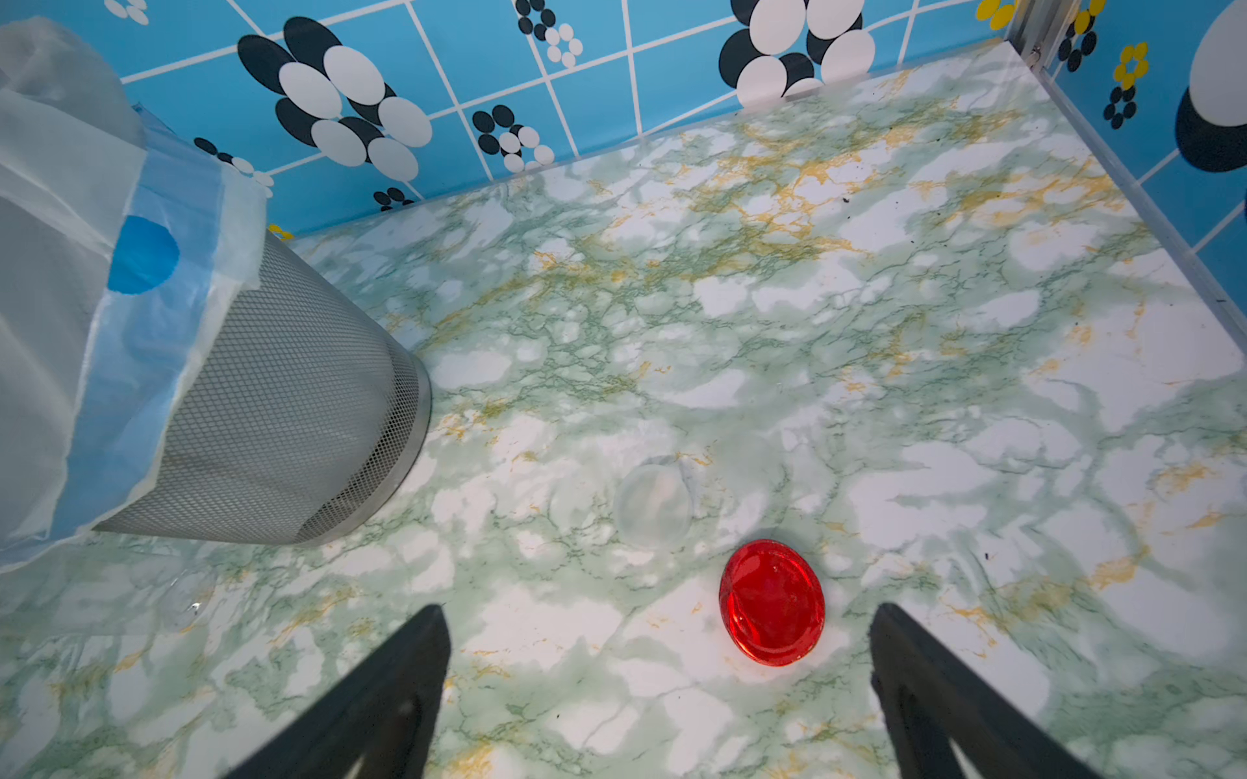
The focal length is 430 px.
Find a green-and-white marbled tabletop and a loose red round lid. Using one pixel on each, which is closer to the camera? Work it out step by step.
Green-and-white marbled tabletop: pixel (877, 338), depth ≈ 33.4 cm
Loose red round lid: pixel (773, 602), depth ≈ 26.1 cm
Compare the depths: 26.1 < 33.4
Answer: loose red round lid
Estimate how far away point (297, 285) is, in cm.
28.6
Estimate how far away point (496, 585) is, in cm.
31.3
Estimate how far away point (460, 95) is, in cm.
48.7
